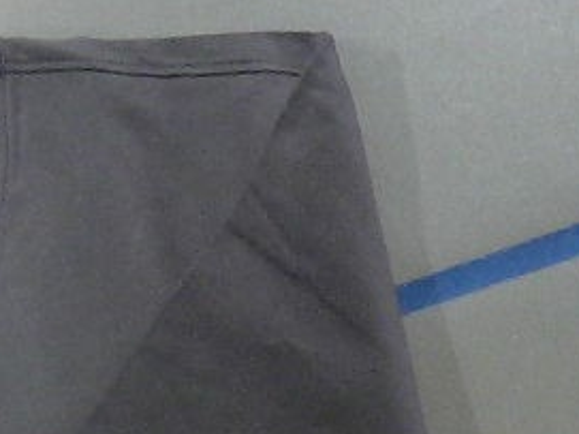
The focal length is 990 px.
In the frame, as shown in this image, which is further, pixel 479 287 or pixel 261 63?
pixel 261 63

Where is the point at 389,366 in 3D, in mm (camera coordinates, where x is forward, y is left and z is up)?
(319, -33, -49)

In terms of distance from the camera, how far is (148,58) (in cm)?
36.9

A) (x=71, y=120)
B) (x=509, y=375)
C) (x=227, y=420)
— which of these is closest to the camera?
(x=509, y=375)

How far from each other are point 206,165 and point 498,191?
0.10 m

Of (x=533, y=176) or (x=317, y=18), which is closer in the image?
(x=533, y=176)

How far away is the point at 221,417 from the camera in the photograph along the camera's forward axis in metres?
0.33

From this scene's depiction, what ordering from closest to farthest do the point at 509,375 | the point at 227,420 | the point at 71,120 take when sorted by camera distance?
the point at 509,375 < the point at 227,420 < the point at 71,120

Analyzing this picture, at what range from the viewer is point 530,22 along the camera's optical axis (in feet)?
1.08

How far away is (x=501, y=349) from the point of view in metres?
0.31

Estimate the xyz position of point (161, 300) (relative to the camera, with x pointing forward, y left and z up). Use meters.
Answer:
(0.348, 0.045, -0.030)

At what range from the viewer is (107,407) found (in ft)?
1.14

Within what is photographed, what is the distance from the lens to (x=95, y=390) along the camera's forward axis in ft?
1.15

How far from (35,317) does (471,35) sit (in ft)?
0.60

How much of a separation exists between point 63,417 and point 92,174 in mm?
90

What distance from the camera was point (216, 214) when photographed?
0.35 metres

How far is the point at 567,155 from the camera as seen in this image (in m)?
0.32

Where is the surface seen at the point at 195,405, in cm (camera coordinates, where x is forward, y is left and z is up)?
(33.7, 3.3, -6.5)

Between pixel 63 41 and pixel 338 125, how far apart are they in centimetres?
11.6

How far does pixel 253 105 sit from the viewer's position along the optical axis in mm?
350

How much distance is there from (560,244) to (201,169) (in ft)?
0.41

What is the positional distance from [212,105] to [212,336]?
0.08m
